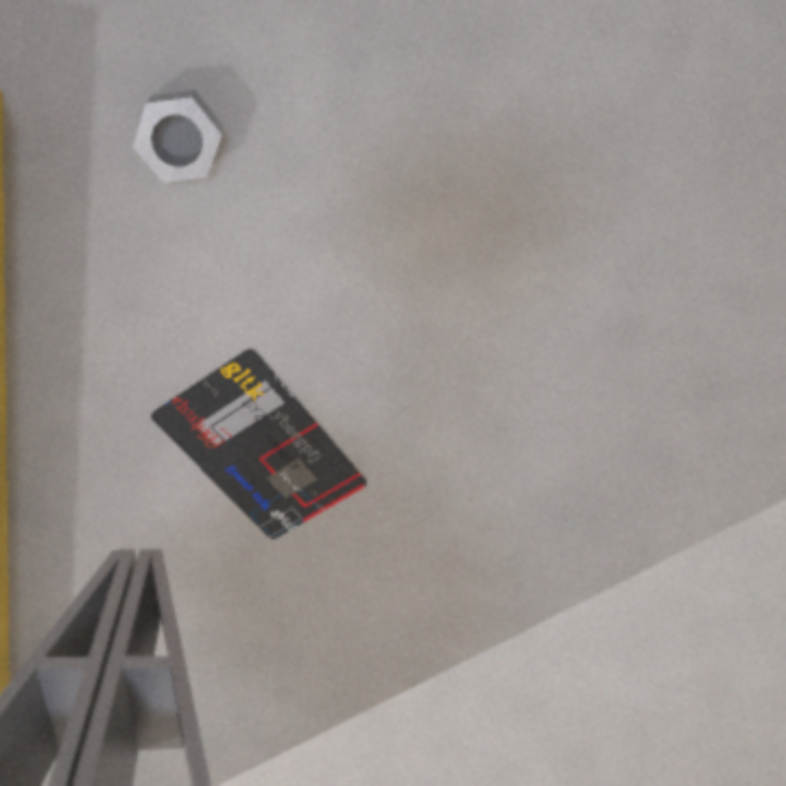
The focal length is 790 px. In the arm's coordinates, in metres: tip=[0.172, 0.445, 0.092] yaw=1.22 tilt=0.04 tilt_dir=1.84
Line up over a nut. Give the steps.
Nut: pixel (160, 153)
Where the gripper would land: (208, 235)
Error right in the image ~ -0.013 m
Error up in the image ~ 0.033 m
Image right, in the arm's axes = (cos(yaw), sin(yaw)) = (cos(1.22), sin(1.22)) = (0.344, 0.939)
Image up, in the arm's axes = (-sin(yaw), cos(yaw)) = (-0.939, 0.344)
Move = error right * image right + error up * image up = -0.013 * (0.344, 0.939) + 0.033 * (-0.939, 0.344) = (-0.035, -0.001) m
Target = tip + move = (0.172, 0.445) + (-0.035, -0.001) = (0.137, 0.444) m
Length of the move = sqrt((-0.035)**2 + (-0.001)**2) = 0.035 m
Lined up before moving (within 0.02 m)? 0.035 >= 0.02, so no
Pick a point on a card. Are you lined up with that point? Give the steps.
Card: pixel (258, 444)
Where the gripper would land: (208, 235)
Error right in the image ~ 0.014 m
Error up in the image ~ -0.093 m
Image right, in the arm's axes = (cos(yaw), sin(yaw)) = (cos(1.22), sin(1.22)) = (0.344, 0.939)
Image up, in the arm's axes = (-sin(yaw), cos(yaw)) = (-0.939, 0.344)
Move = error right * image right + error up * image up = 0.014 * (0.344, 0.939) + (-0.093) * (-0.939, 0.344) = (0.092, -0.019) m
Target = tip + move = (0.172, 0.445) + (0.092, -0.019) = (0.264, 0.426) m
Length of the move = sqrt(0.092**2 + (-0.019)**2) = 0.094 m
Lined up (within 0.02 m)? 0.094 >= 0.02, so no
